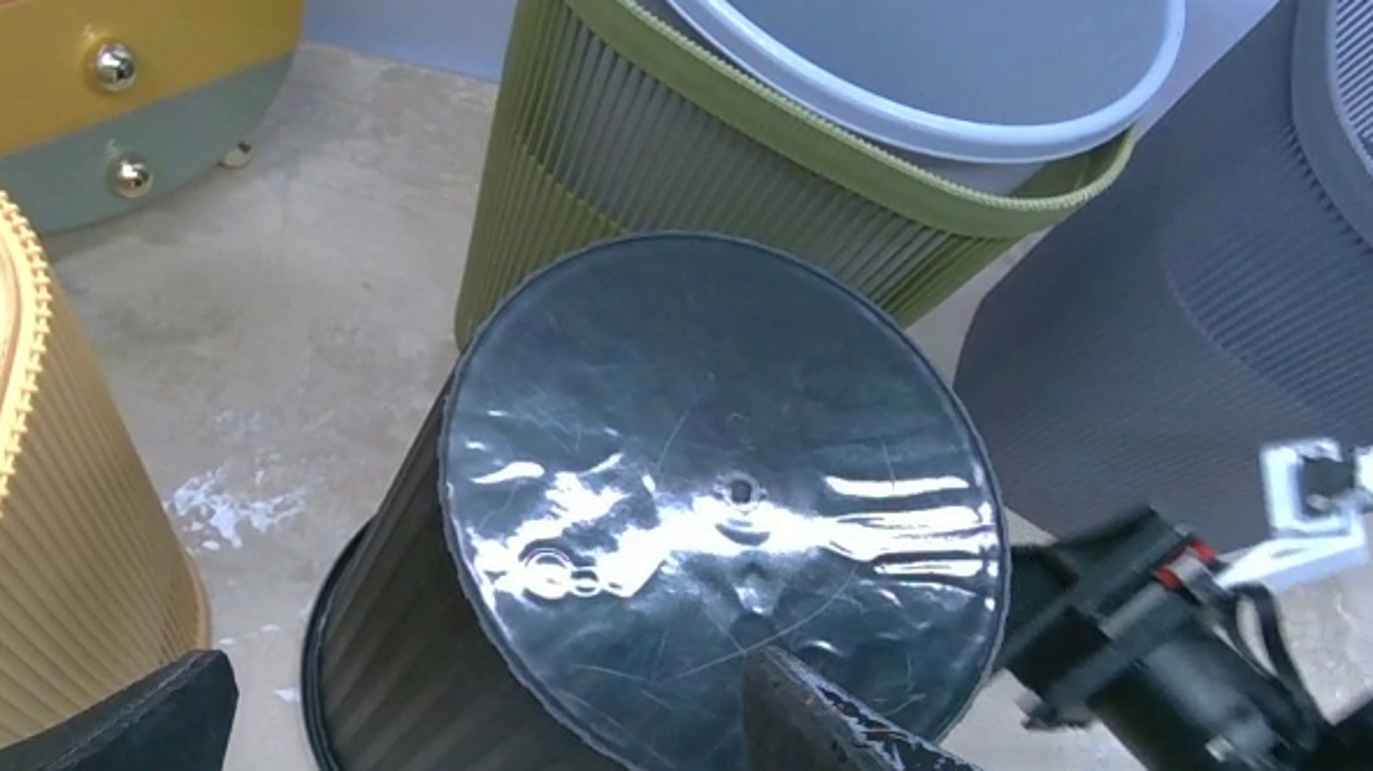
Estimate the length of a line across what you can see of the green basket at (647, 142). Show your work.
Real span ≈ 22.3 cm
Edge pixels: (490, 133), (1018, 241)
Span in the image = sqrt((1018 - 490)^2 + (241 - 133)^2) = 539 px
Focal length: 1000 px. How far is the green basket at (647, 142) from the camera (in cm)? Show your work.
Depth = focal length * real span / span in the image = 1000 * 22.3 / 539 = 41.4 cm
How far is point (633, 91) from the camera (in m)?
0.36
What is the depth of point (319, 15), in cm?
66.1
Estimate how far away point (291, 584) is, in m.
0.53
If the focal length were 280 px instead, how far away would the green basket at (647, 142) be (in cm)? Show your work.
Depth = focal length * real span / span in the image = 280 * 22.3 / 539 = 11.6 cm
